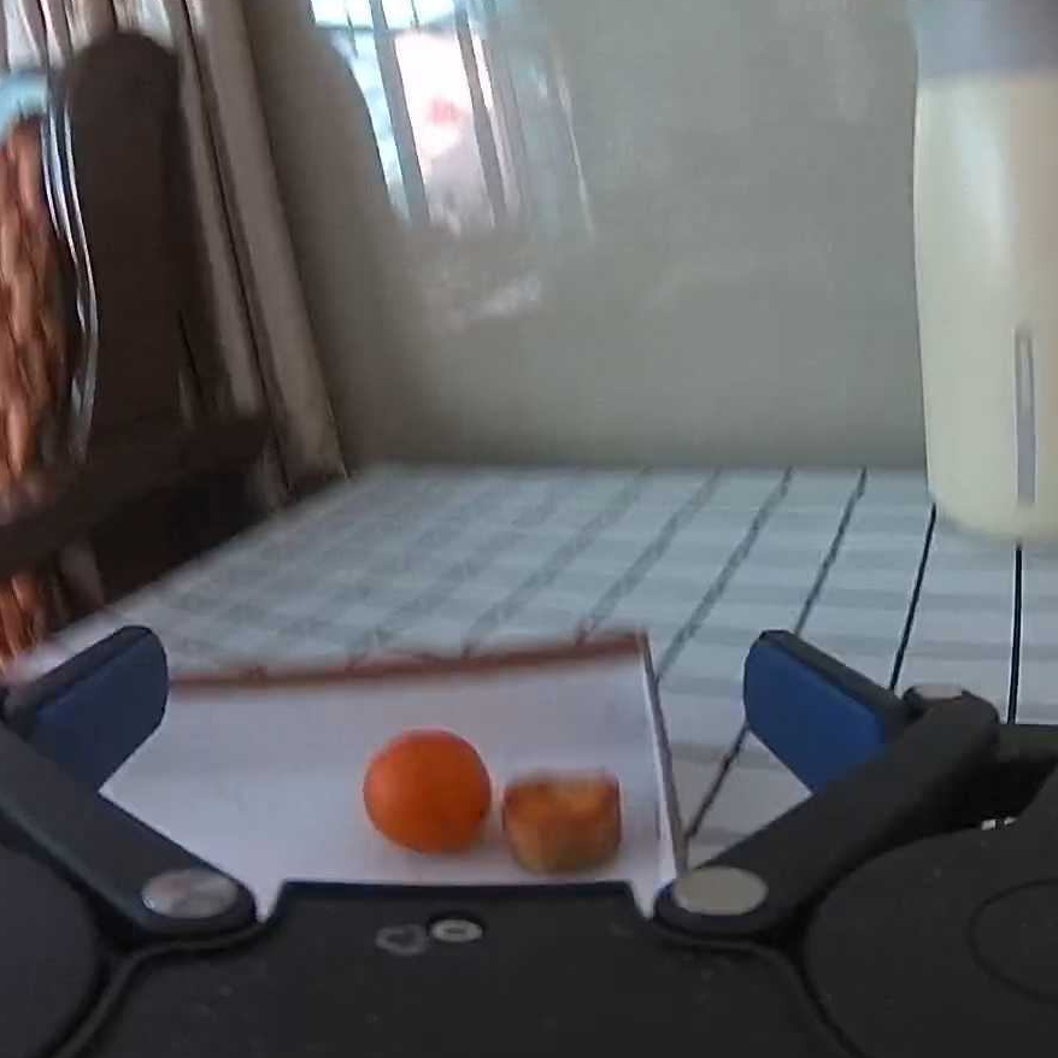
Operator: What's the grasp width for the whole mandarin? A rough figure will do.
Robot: Around 38mm across.
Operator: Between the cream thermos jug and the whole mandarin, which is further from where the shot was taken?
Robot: That would be the cream thermos jug.
